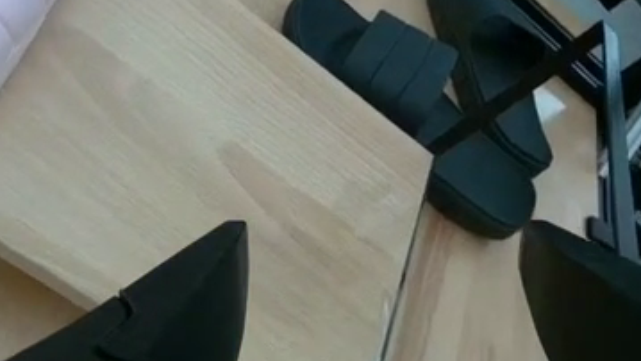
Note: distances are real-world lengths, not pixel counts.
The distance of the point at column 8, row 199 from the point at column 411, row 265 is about 244 mm.
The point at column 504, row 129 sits 459 mm from the camera.
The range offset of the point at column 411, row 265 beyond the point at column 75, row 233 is 154 mm.
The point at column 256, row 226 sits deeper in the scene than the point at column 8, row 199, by 57 mm.
